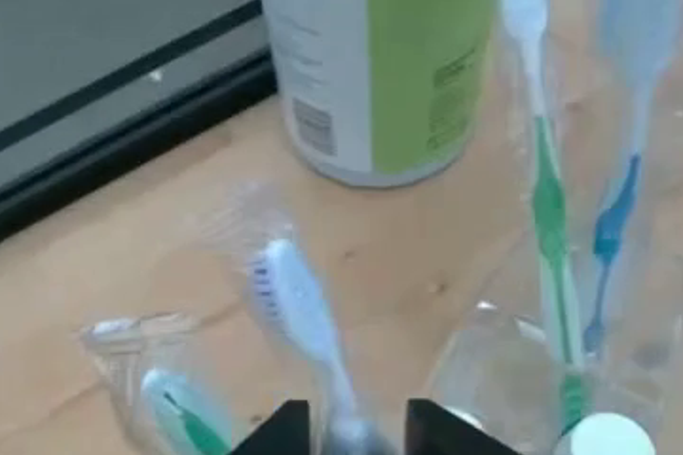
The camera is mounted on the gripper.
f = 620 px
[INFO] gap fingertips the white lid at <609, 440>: 7.2 cm.
